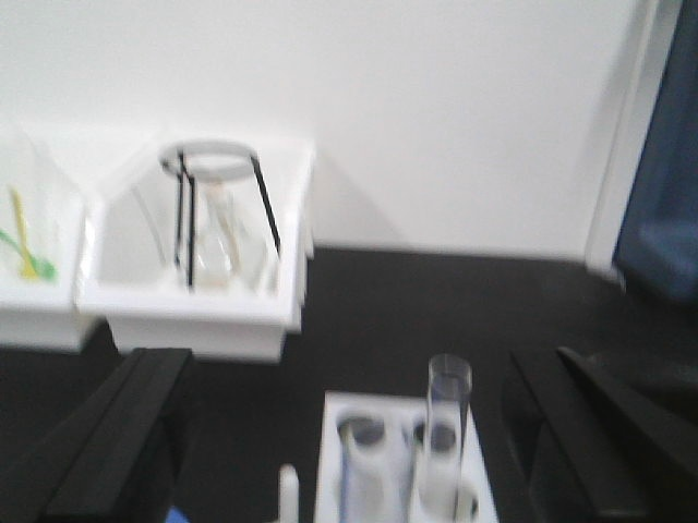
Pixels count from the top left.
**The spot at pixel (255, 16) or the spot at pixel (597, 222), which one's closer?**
The spot at pixel (255, 16) is the nearer one.

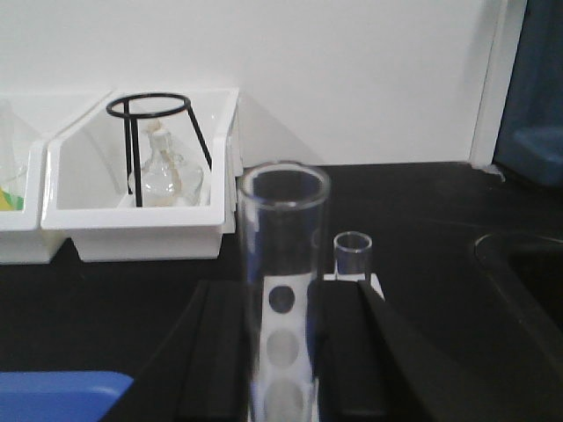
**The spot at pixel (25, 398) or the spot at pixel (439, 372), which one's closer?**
The spot at pixel (439, 372) is the nearer one.

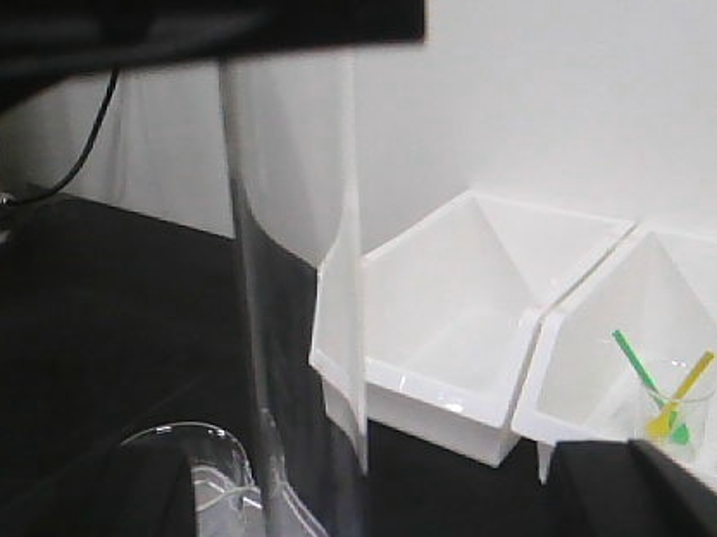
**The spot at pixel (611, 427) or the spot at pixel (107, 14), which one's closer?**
The spot at pixel (107, 14) is the nearer one.

